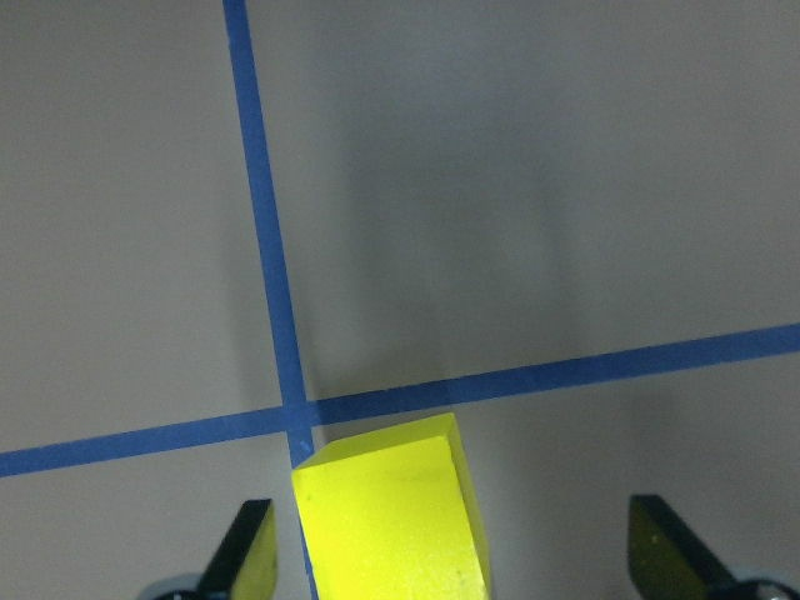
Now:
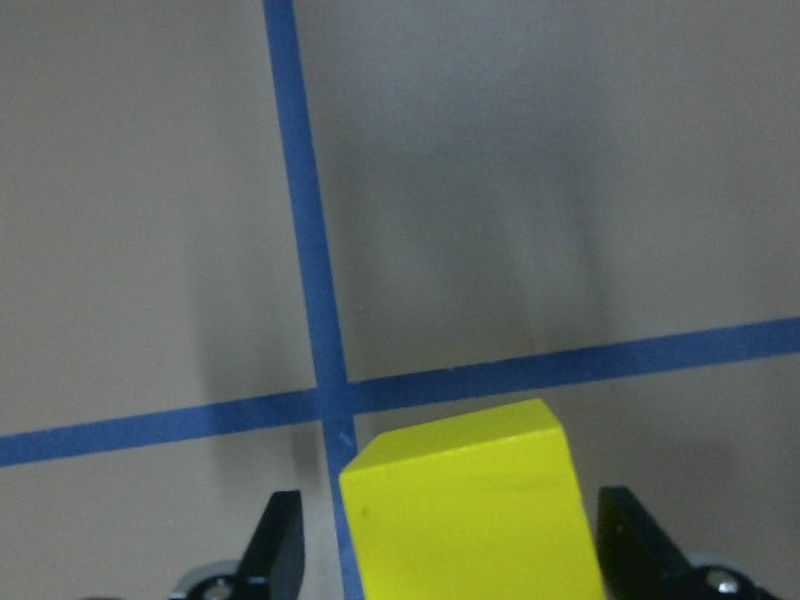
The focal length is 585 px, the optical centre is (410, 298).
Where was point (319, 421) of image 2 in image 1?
[284, 432]
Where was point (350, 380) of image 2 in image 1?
[309, 399]
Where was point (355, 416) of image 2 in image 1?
[313, 428]
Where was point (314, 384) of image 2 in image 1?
[281, 403]
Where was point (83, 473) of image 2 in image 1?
[81, 482]
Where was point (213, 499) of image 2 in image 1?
[195, 502]
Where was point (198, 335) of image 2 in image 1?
[180, 361]
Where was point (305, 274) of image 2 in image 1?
[272, 307]
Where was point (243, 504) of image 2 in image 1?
[220, 505]
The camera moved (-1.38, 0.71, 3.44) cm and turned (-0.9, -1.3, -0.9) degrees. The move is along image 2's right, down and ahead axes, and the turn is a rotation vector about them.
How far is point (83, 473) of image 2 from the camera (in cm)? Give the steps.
Match in image 1: (81, 482)
Lens distortion: small
Without the rotation = (81, 482) rotated by (0.9, 1.3, 0.9) degrees = (97, 465)
Shift in x = 97 - 83 = 14 px
Pixels from centre = 97 - 410 = -313 px
Depth = (focal length * move right - pixels from centre * move ahead) / shift = (585 * (-1.38) - (-313) * 3.44) / 14 = (-807.3 - (-1076.72)) / 14 = 269.42 / 14 = 19.2 cm
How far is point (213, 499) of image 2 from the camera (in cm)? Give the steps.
Match in image 1: (195, 502)
Lens distortion: small
Without the rotation = (195, 502) rotated by (0.9, 1.3, 0.9) degrees = (208, 487)
Shift in y = 487 - 499 = -12 px
Pixels from centre = 487 - 298 = 189 px
Depth = (focal length * move down - pixels from centre * move ahead) / shift = (585 * 0.71 - 189 * 3.44) / (-12) = (415.35 - 650.16) / (-12) = -234.81 / (-12) = 19.6 cm
